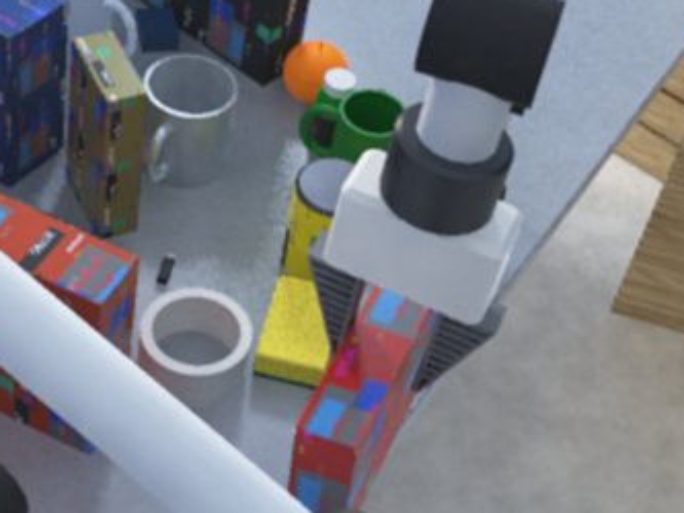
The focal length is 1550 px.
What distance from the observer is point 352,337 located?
97.7 centimetres

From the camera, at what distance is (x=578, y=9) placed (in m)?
1.81

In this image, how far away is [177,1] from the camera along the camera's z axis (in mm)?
1646

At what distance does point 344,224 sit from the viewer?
902mm
